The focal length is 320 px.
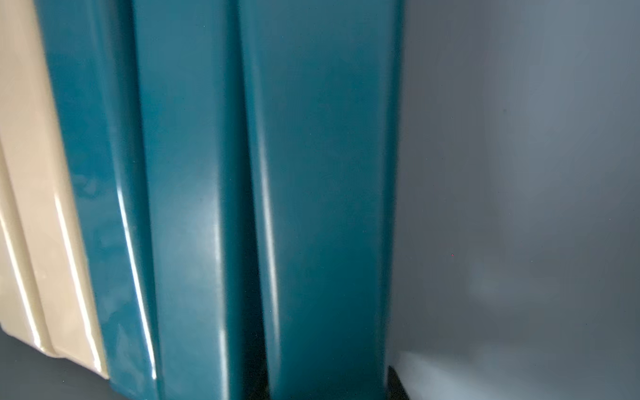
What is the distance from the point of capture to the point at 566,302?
0.083 m

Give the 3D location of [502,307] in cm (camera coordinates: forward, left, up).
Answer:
(9.0, -5.4, -3.0)

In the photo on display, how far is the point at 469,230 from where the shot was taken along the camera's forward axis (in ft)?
0.292

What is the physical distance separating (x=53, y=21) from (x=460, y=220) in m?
0.115

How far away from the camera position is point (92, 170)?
89 mm

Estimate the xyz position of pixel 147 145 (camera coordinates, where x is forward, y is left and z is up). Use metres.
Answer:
(0.081, 0.042, 0.012)

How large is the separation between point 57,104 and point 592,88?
0.135 meters

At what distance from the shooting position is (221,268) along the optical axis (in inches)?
3.12

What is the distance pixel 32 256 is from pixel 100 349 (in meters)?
0.036

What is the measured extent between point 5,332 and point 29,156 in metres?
0.095

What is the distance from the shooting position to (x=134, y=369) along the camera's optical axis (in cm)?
10.3

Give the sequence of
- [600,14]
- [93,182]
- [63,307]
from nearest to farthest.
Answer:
[600,14]
[93,182]
[63,307]

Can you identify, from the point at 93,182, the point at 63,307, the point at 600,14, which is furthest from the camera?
the point at 63,307

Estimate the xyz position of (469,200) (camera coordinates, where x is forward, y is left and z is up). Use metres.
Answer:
(0.087, -0.042, 0.000)

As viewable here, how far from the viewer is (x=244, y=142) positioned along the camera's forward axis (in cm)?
7.3

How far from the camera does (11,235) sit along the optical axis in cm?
11.3

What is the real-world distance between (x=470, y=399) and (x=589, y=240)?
5.9 cm

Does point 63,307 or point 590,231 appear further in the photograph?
point 63,307

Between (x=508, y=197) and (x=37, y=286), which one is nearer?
(x=508, y=197)

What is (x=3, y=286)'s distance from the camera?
0.403 feet

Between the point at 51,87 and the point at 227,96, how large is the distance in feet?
0.180

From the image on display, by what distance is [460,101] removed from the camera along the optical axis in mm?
83

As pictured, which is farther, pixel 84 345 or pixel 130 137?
pixel 84 345
